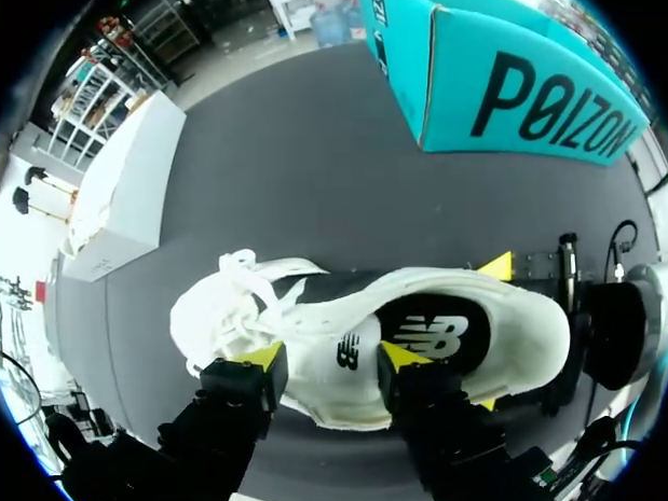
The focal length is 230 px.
From where the picture was taken, the dark insole at pixel (435, 334) is about 13.6 centimeters away.
Taking the spot at pixel (513, 277) as the reference, the spot at pixel (221, 180) is farther away by 13.5 centimeters.
Judging by eye, the spot at pixel (485, 376) is 10.4 centimeters from the camera.
The range from the camera to the spot at pixel (438, 85) is 12.4 centimeters.
Between the dark insole at pixel (435, 334) and the spot at pixel (500, 352), the distance is 4.9 centimeters.
